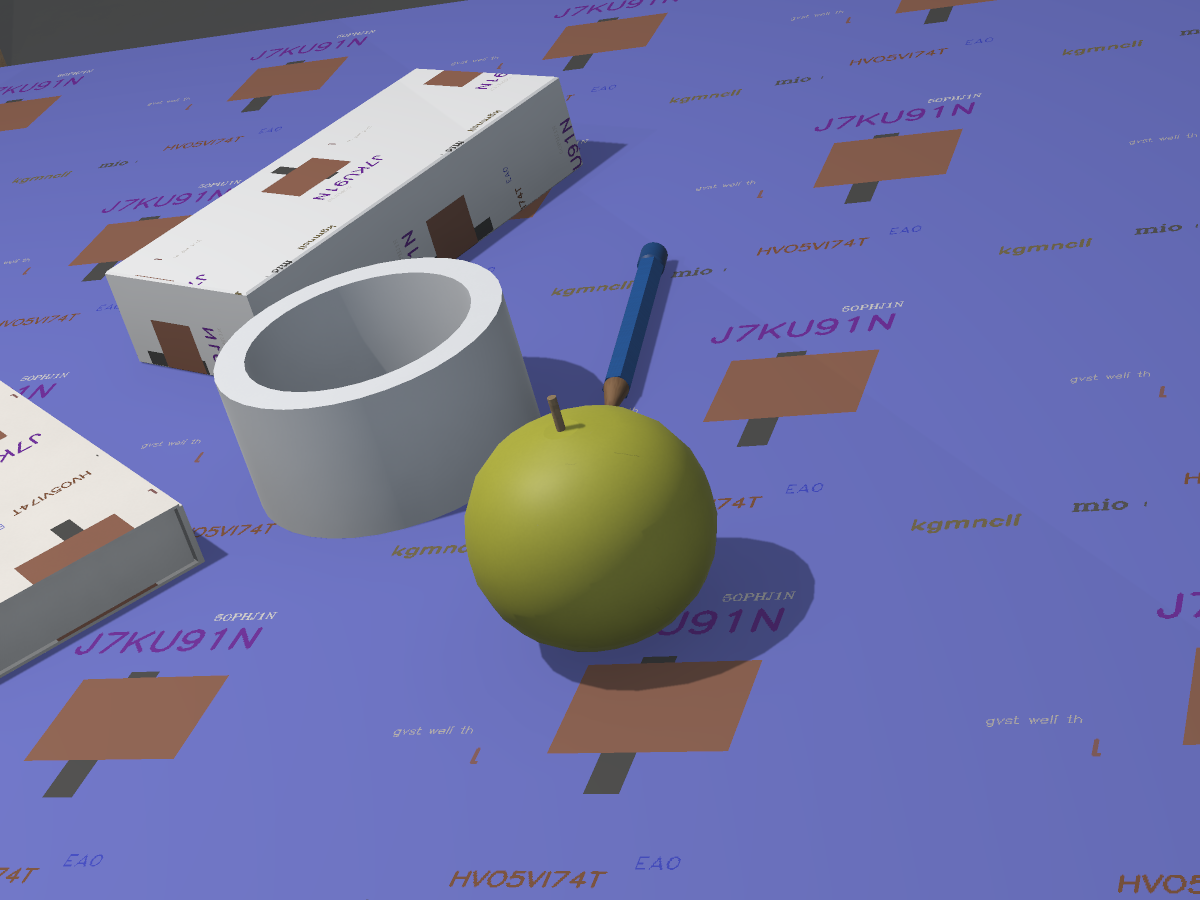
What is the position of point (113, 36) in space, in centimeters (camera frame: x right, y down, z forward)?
(-79.3, -67.4, 389.1)

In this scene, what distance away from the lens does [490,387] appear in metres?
0.749

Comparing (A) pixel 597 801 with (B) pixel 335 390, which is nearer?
(A) pixel 597 801

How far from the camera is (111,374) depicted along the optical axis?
2.970 ft

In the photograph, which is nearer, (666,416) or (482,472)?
(482,472)

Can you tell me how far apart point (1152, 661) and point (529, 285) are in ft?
1.133

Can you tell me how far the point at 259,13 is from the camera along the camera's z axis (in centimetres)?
379.7

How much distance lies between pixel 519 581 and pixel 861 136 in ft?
1.141

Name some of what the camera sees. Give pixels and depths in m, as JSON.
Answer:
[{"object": "pencil", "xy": [634, 323], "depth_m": 0.809}, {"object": "box", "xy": [350, 206], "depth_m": 0.882}]

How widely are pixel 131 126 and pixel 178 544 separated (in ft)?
1.442

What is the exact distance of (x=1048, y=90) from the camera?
0.911 metres

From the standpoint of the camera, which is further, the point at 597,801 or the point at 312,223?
the point at 312,223

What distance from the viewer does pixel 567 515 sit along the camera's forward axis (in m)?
0.624

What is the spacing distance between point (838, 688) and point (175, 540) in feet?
0.792

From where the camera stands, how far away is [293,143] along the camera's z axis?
1.070 m

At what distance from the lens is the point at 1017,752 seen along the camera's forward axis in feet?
1.903

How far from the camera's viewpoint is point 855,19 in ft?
3.364

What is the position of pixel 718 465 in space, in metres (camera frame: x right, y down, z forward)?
(0.036, 0.005, 0.733)
